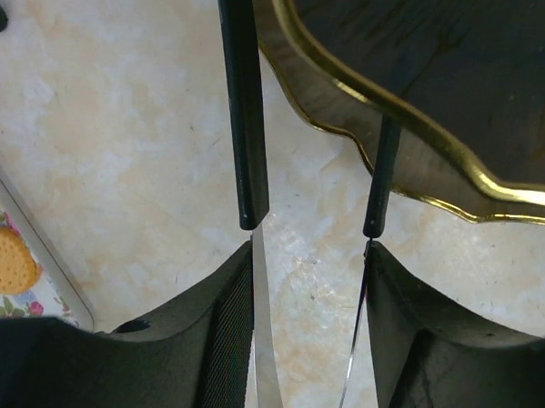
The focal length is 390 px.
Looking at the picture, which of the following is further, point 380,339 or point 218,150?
point 218,150

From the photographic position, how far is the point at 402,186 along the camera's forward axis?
0.585ft

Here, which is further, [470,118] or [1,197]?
[1,197]

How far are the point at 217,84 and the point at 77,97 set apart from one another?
0.093 metres

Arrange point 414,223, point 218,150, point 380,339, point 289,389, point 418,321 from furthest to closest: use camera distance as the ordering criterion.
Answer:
point 289,389, point 218,150, point 414,223, point 380,339, point 418,321

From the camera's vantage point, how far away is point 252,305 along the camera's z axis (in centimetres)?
12.7

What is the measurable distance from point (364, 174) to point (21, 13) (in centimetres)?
22.4

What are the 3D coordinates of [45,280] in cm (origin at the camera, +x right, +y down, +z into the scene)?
(-16.0, 5.4, 29.5)

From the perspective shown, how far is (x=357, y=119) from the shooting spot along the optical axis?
0.190 meters

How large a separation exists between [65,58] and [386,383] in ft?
0.816

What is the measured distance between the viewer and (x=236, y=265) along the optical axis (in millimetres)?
116

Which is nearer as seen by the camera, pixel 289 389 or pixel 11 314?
pixel 289 389

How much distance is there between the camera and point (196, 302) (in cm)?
9.0

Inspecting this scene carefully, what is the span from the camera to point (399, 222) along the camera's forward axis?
0.212 m

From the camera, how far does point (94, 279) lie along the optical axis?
0.287 m

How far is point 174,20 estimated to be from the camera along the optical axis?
0.718 ft

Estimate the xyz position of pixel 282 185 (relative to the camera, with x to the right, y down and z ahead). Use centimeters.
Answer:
(0.6, -1.1, 22.7)

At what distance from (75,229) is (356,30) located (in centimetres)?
22.2

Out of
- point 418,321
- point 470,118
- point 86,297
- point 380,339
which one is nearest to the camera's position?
point 418,321

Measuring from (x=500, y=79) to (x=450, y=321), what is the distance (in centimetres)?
12.8

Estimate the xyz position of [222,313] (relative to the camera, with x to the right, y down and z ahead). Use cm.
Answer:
(-1.0, 2.4, 8.6)

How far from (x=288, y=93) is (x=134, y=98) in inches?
3.79

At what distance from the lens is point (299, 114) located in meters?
0.209
